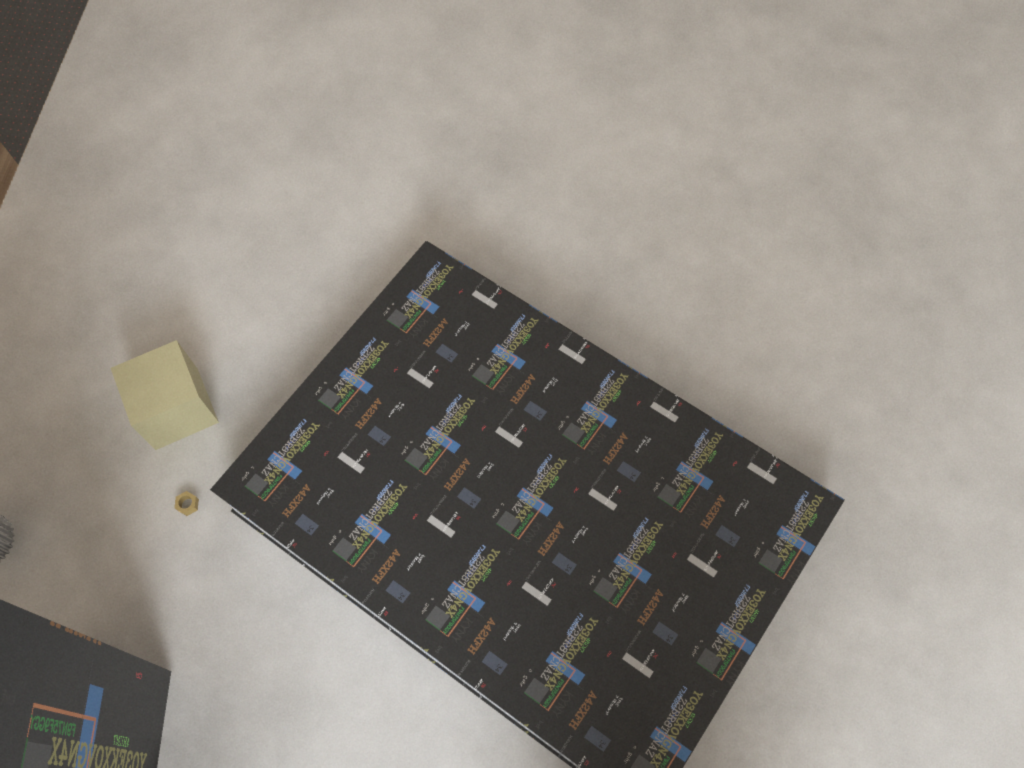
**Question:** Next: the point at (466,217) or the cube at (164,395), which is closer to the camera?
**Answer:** It looks like the cube at (164,395) is nearer.

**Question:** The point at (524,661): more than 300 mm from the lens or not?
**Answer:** yep

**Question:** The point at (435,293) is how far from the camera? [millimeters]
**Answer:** About 480 mm from the camera.

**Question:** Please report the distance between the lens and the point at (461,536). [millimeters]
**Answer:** It's about 431 mm away.

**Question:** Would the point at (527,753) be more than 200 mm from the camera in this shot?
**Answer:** yep

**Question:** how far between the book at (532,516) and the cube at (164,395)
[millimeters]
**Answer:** About 181 mm, straight-line.

